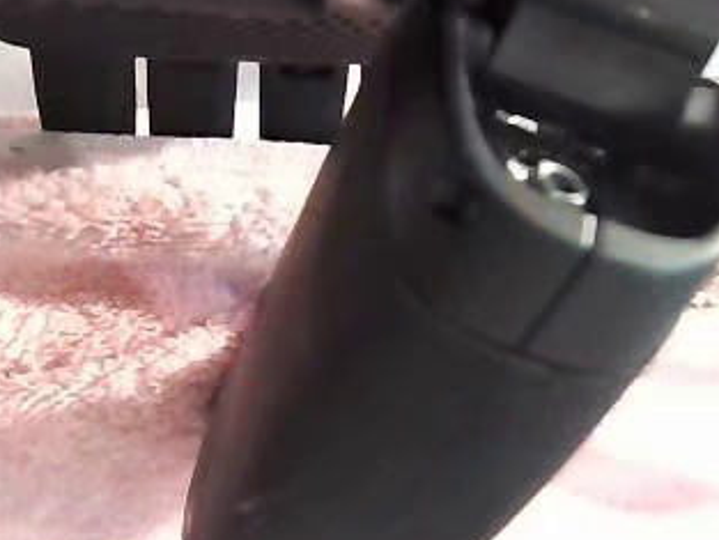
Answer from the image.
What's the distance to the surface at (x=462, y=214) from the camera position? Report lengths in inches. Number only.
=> 2.0
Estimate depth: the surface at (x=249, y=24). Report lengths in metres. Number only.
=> 0.078
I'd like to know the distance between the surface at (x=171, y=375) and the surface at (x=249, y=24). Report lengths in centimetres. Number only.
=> 4.9
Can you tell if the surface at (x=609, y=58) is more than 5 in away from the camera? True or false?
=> false
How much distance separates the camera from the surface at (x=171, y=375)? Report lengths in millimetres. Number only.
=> 95
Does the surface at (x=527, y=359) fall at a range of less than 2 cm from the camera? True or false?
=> false
